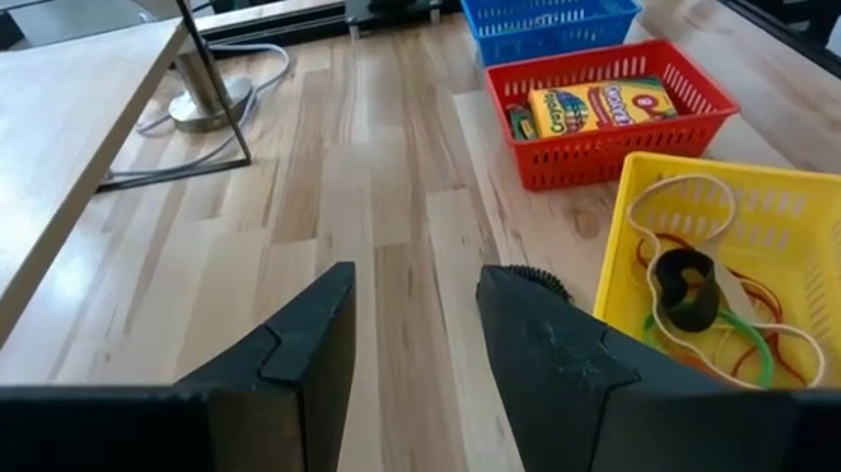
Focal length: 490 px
Which is positioned farther from the gripper's fingertips, the dark clip located at column 682, row 283 or the crayon box located at column 602, row 103?
[A] the dark clip [B] the crayon box
B
The gripper won't move. Which way, right or left in this image, does the yellow basket located at column 741, row 235 have to travel to get in line with it?
[A] right [B] left
B
Looking at this image, if the gripper moves 43 cm forward, will the fingertips travel beyond the yellow basket located at column 741, row 235?
[A] No [B] Yes
B
in the photo, does the crayon box located at column 602, row 103 have to go down or up to get to the yellow basket located at column 741, row 235?
[A] down [B] up
A
